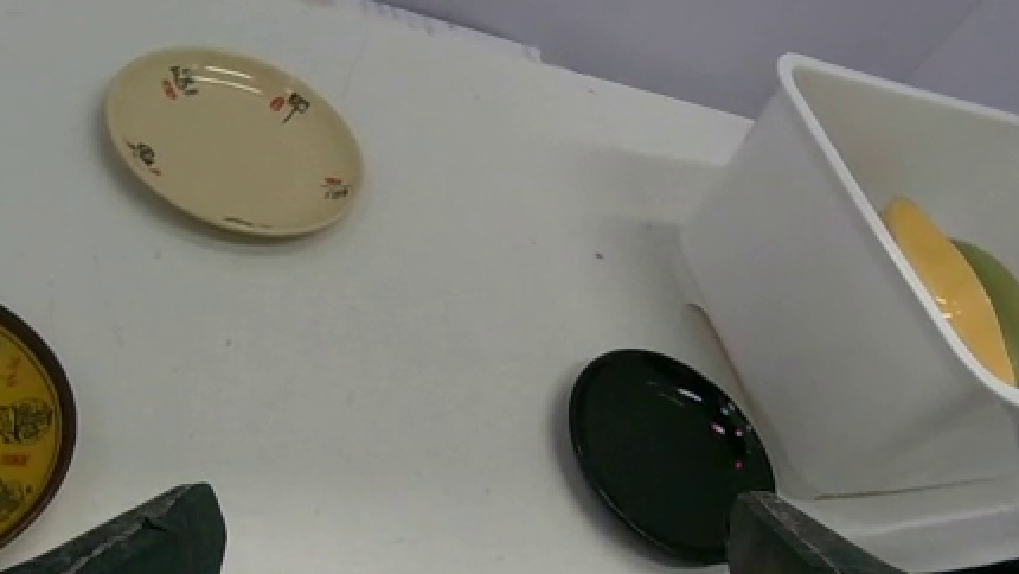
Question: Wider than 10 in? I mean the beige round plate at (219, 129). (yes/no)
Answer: No

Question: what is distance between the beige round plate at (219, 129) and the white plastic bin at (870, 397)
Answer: 16.6 in

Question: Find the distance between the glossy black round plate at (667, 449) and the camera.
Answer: 22.8 in

